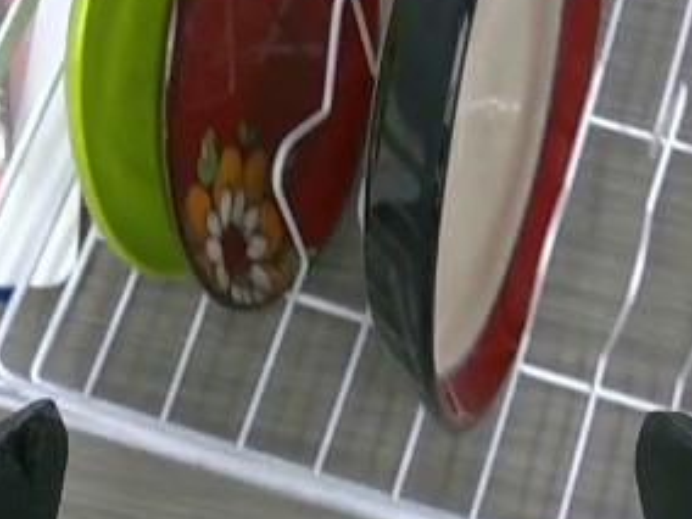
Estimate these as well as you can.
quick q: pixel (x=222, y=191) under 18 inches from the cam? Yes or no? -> yes
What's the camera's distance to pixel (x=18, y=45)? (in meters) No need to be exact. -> 0.41 meters
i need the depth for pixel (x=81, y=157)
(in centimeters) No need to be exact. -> 27 centimeters
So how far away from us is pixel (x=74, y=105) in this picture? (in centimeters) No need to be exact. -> 27 centimeters
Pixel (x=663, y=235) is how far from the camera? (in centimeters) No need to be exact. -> 40 centimeters
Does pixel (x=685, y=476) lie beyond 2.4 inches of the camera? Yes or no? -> yes
